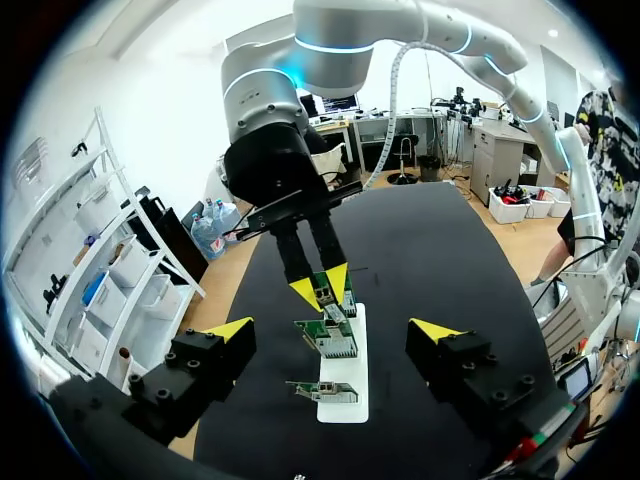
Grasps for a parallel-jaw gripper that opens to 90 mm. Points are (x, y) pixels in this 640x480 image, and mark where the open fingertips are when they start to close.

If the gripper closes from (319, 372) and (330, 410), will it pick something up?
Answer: Yes

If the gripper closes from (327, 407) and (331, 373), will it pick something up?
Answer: Yes

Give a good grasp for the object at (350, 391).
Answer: [[323, 403], [324, 377]]

